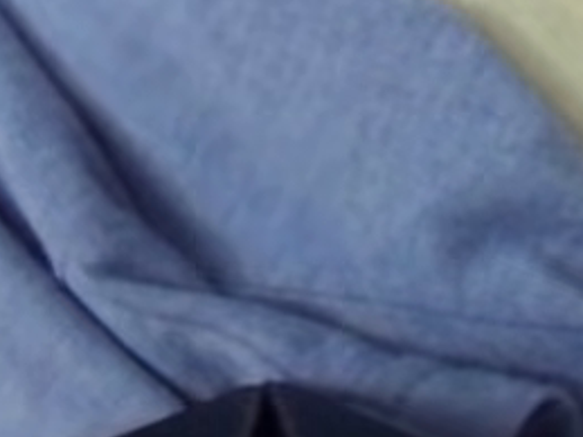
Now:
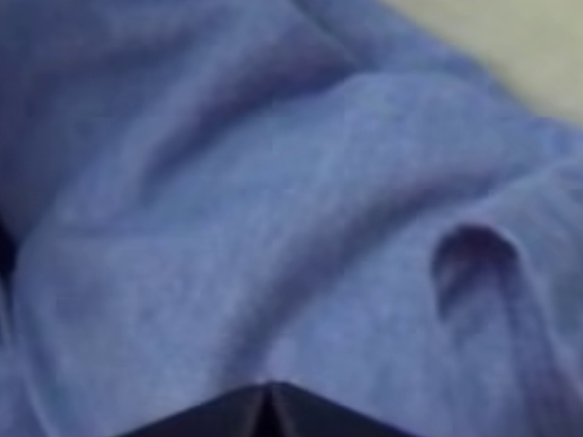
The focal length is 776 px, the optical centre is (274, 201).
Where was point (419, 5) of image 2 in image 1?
out of view
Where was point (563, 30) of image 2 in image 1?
out of view
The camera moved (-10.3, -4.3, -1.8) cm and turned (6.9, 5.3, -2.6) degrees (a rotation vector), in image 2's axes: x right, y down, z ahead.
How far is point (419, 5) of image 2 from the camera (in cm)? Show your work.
Match in image 1: out of view, so can't triangulate
Estimated depth ≈ 20.9 cm
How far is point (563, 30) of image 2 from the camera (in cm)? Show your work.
Match in image 1: out of view, so can't triangulate
Estimated depth ≈ 19.2 cm
